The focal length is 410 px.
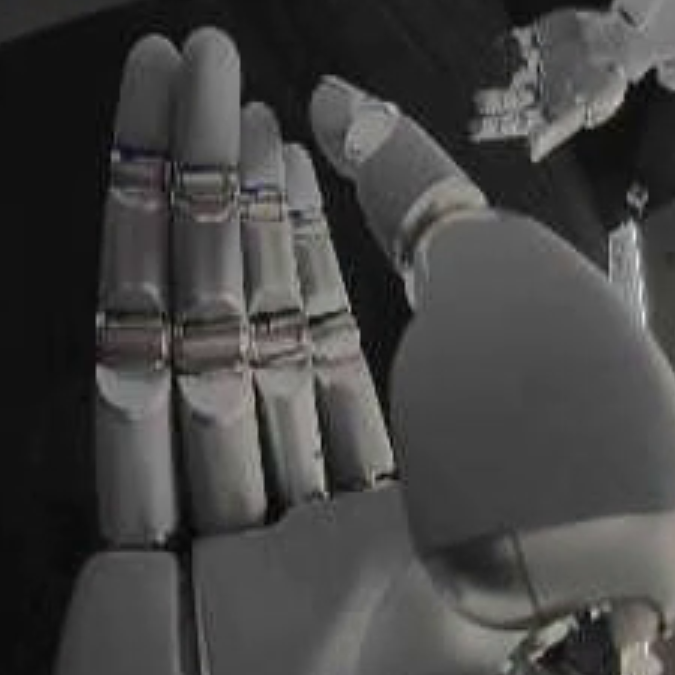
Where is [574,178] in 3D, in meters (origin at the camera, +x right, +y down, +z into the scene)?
(1.548, -0.804, 2.253)

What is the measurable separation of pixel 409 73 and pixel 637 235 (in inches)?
86.44

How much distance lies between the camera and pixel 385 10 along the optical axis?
1150mm

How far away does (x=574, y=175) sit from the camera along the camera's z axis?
89.45 inches

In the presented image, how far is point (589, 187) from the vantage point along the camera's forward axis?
8.142 ft

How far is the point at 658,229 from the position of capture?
2.128 metres

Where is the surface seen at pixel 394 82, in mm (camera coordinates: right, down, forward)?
(164, -621, 1118)

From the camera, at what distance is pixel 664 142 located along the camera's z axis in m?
1.931

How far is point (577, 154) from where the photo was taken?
240.8 cm

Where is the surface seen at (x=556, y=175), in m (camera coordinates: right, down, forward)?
(1.239, -0.714, 1.984)

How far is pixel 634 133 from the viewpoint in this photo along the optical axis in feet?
6.762

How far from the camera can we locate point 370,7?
110.1 cm

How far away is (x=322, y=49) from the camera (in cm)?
93.7

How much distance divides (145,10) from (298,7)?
1.413 feet
